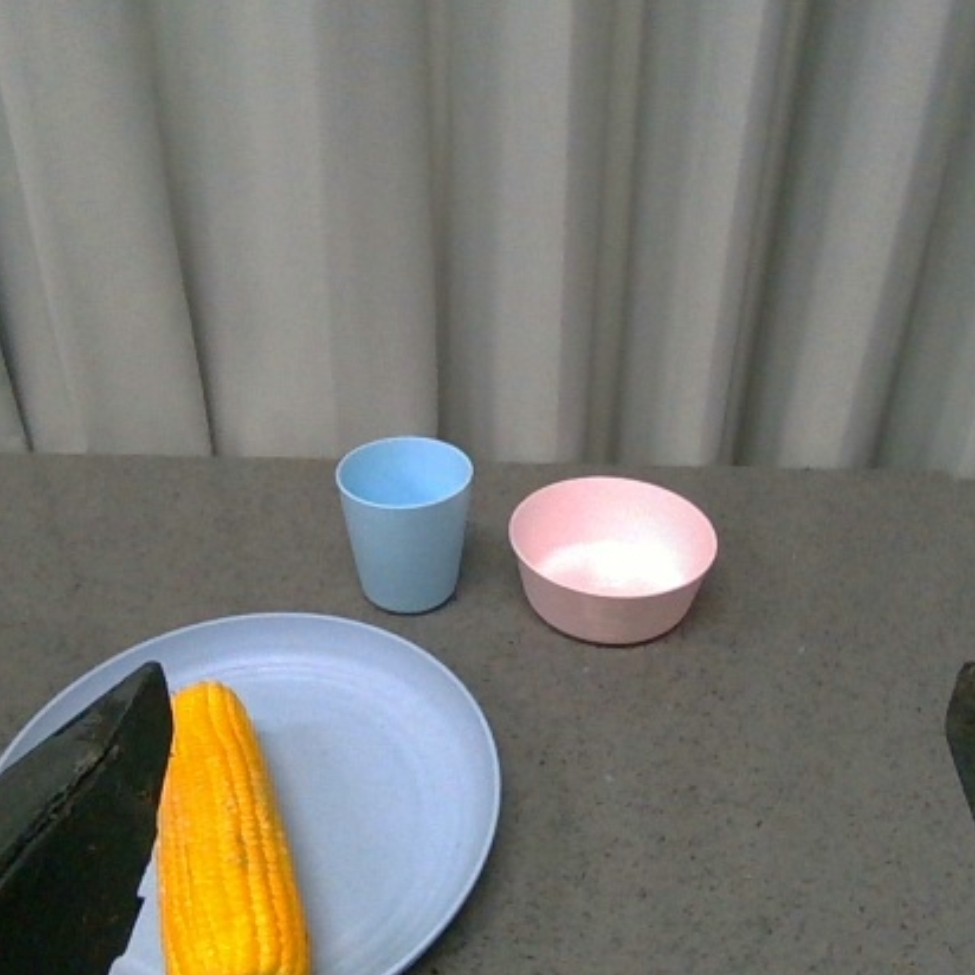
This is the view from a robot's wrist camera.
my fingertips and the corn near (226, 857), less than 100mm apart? No.
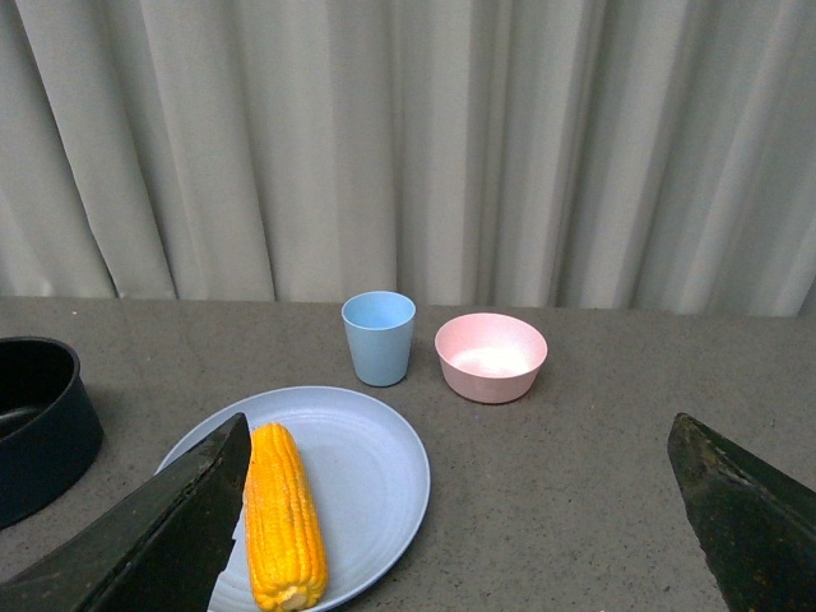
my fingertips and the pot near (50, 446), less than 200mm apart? No.
